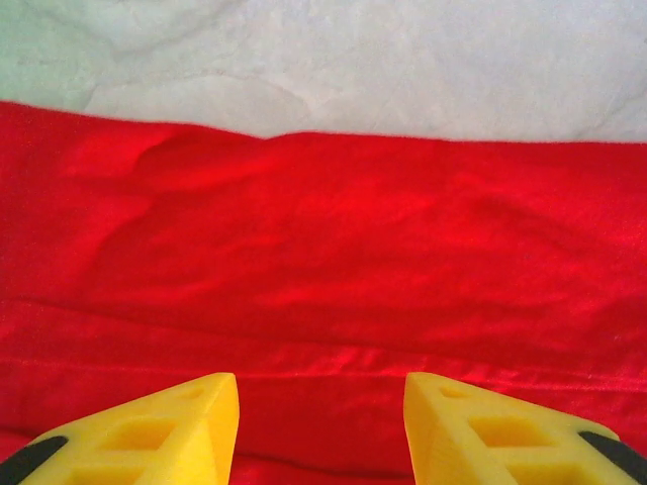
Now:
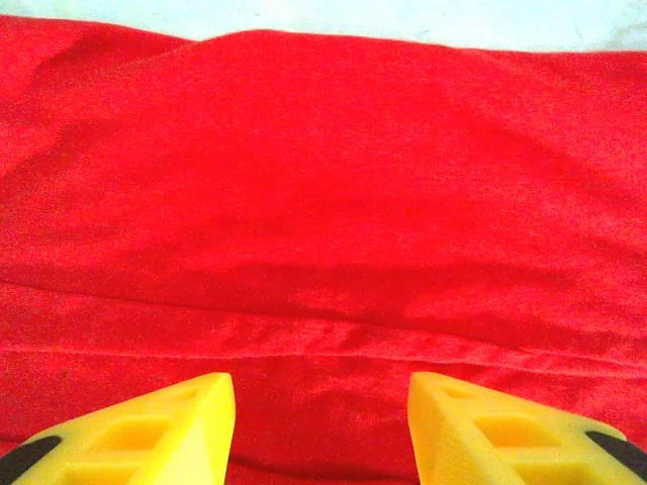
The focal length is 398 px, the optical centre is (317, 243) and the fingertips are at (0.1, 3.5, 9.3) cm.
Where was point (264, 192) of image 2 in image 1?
[307, 248]
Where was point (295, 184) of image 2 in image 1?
[332, 242]
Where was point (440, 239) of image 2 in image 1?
[446, 284]
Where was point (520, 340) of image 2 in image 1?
[513, 360]
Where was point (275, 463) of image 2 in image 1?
[315, 465]
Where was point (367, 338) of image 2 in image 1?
[389, 361]
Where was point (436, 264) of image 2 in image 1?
[443, 303]
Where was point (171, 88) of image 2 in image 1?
[240, 172]
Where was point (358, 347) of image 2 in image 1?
[382, 368]
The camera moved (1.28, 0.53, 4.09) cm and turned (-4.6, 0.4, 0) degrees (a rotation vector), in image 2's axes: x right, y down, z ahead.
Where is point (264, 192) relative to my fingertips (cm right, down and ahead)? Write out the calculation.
In image 1: (307, 248)
Lens distortion: small
With the camera's turn undone = (307, 248) rotated by (4.6, -0.4, 0) degrees = (304, 216)
Disparity in x = 304 − 264 = 40 px
Pixels from centre = 304 − 317 = -13 px
Depth = (focal length × move right − pixels from centre × move ahead) / disparity = (398 × 1.28 − (-13) × 4.09) / 40 = (509.44 − (-53.17)) / 40 = 562.61 / 40 = 14.1 cm
Right of the camera = (x − centre x) × depth / focal length = (264 − 317) × 14.1 / 398 = -1.9 cm
Down from the camera = (y − centre y) × depth / focal length = (192 − 243) × 14.1 / 398 = -1.8 cm
Offset = (right, down, depth) − fingertips = (-1.9, -1.8, 14.1) − (0.1, 3.5, 9.3) = (-2.0, -5.3, 4.8) cm
Between the fingers? no
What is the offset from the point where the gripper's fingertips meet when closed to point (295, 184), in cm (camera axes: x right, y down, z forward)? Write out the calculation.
In image 1: (332, 242)
Lens distortion: small
With the camera's turn undone = (332, 242) rotated by (4.6, -0.4, 0) degrees = (329, 210)
Disparity in x = 329 − 295 = 34 px
Pixels from centre = 329 − 317 = 12 px
Depth = (focal length × move right − pixels from centre × move ahead) / disparity = (398 × 1.28 − 12 × 4.09) / 34 = (509.44 − 49.08) / 34 = 460.36 / 34 = 13.5 cm
Right of the camera = (x − centre x) × depth / focal length = (295 − 317) × 13.5 / 398 = -0.7 cm
Down from the camera = (y − centre y) × depth / focal length = (184 − 243) × 13.5 / 398 = -2.0 cm
Offset = (right, down, depth) − fingertips = (-0.7, -2.0, 13.5) − (0.1, 3.5, 9.3) = (-0.8, -5.5, 4.2) cm
Between the fingers? no
